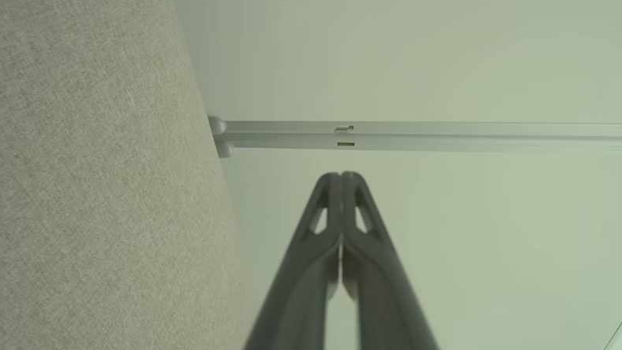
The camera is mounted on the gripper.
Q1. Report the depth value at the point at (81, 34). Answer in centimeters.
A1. 23 centimeters

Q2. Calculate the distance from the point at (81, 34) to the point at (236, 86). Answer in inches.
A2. 19 inches

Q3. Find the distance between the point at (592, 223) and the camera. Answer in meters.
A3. 0.79 meters

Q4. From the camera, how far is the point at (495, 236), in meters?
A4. 0.85 meters

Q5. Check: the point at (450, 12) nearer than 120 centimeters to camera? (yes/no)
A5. Yes

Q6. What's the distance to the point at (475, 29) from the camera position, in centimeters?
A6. 58 centimeters

